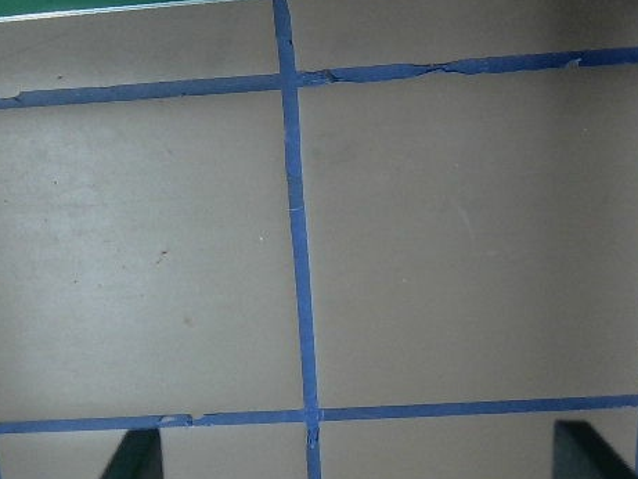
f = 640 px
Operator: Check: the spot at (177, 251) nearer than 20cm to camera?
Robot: no
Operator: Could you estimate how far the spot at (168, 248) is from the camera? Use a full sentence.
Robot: The spot at (168, 248) has a depth from the camera of 44.4cm.
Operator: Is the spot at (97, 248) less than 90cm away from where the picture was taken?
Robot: yes
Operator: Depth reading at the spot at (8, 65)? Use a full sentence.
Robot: The spot at (8, 65) appears at a camera distance of 40.8cm.
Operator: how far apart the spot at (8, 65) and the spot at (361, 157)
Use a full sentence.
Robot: Measured in 3D, the distance from the spot at (8, 65) to the spot at (361, 157) is 23.7cm.
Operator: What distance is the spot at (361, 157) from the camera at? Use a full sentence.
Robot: The estimated depth of the spot at (361, 157) from the camera is 42.2cm.
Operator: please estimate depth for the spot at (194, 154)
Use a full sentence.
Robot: The range from the camera to the spot at (194, 154) is 42.4cm.
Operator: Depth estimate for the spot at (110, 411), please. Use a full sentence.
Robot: In this image, the depth of the spot at (110, 411) is roughly 48.4cm.
